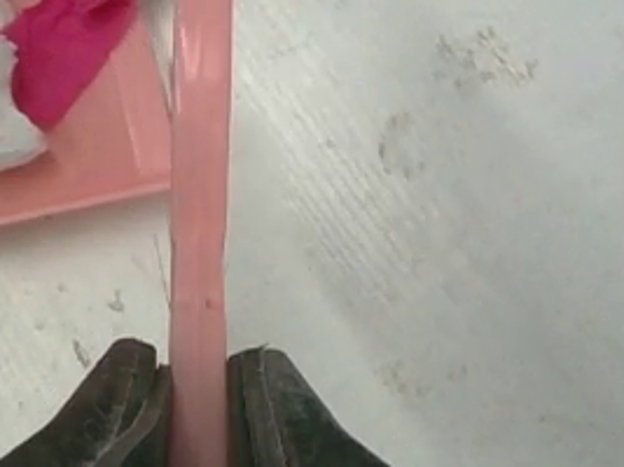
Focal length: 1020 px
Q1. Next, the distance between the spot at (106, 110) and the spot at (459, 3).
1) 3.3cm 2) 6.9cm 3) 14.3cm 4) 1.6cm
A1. 3

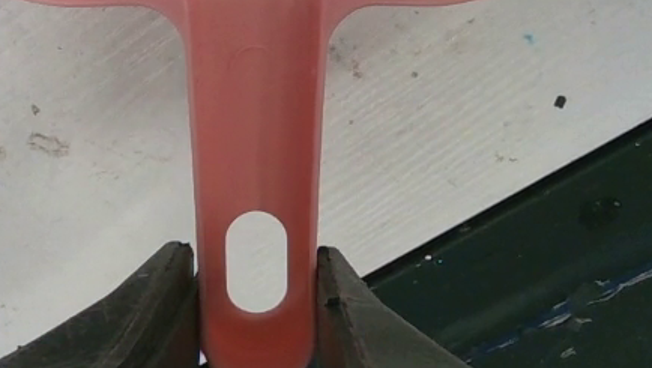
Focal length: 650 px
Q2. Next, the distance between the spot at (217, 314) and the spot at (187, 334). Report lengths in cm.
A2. 2.0cm

